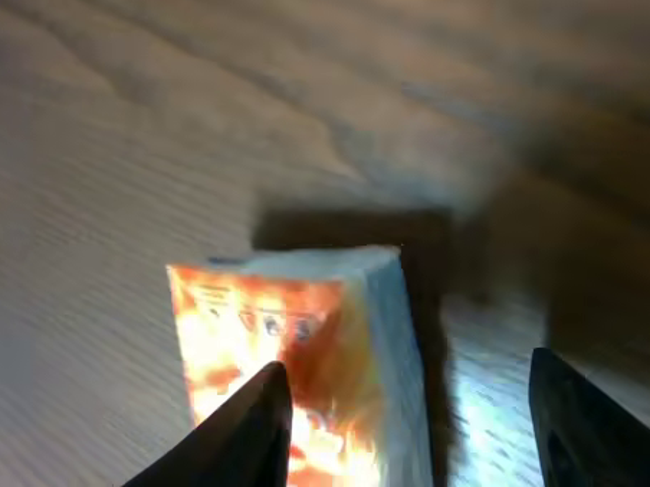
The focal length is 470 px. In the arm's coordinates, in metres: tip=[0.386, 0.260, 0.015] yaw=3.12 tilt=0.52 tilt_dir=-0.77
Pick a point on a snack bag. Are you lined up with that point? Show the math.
Snack bag: at (304, 308)
Where the gripper would land: (405, 387)
Error right in the picture ≈ -0.017 m
Error up in the picture ≈ 0.018 m
Picture right, in the arm's axes = (cos(yaw), sin(yaw)) = (cos(3.12), sin(3.12)) = (-1.000, 0.022)
Picture up, in the arm's axes = (-sin(yaw), cos(yaw)) = (-0.022, -1.000)
Move = error right * picture right + error up * picture up = -0.017 * (-1.000, 0.022) + 0.018 * (-0.022, -1.000) = (0.017, -0.018) m
New position = tip + move = (0.386, 0.260) + (0.017, -0.018) = (0.403, 0.242) m
Distance to move = sqrt(0.017^2 + (-0.018)^2) = 0.025 m
Lined up (within 0.02 m)? 0.025 >= 0.02, so no
